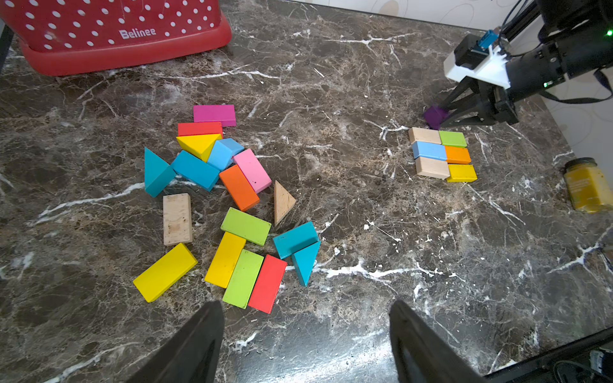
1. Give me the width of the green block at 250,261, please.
3.0cm
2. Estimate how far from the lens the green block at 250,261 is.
27.3cm
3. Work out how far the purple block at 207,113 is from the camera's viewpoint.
32.8cm
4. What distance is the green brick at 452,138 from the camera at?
42.9cm
